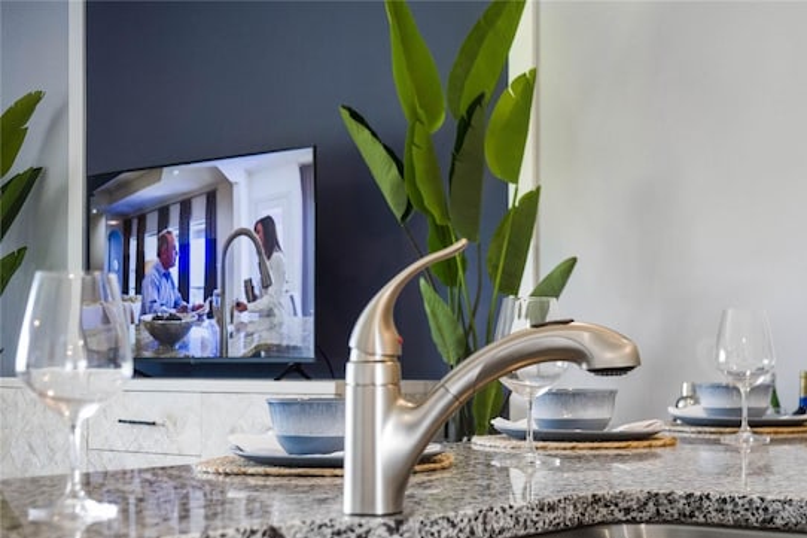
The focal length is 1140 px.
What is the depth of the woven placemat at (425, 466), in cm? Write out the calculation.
Edge pixels: (194, 468), (452, 464)
True size ~ 31.1 cm
Size in pixels = sqrt((452 - 194)**2 + (468 - 464)**2) = 258 px
Distance from the camera = focal length * true size / size in pixels = 1140 * 31.1 / 258 = 137.4 cm
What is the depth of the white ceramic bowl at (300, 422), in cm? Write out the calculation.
Edge pixels: (271, 425), (344, 425)
True size ~ 8.9 cm
Size in pixels = 344 - 271 = 73 px
Distance from the camera = focal length * true size / size in pixels = 1140 * 8.9 / 73 = 139.0 cm
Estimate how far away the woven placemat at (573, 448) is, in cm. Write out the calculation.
Edge pixels: (470, 445), (675, 444)
True size ~ 31.7 cm
Size in pixels = sqrt((675 - 470)**2 + (445 - 444)**2) = 205 px
Distance from the camera = focal length * true size / size in pixels = 1140 * 31.7 / 205 = 176.3 cm
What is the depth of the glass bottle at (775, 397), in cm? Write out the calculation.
Edge pixels: (772, 388), (777, 413)
True size ~ 7.5 cm
Size in pixels = sqrt((777 - 772)**2 + (413 - 388)**2) = 25 px
Distance from the camera = focal length * true size / size in pixels = 1140 * 7.5 / 25 = 342.0 cm
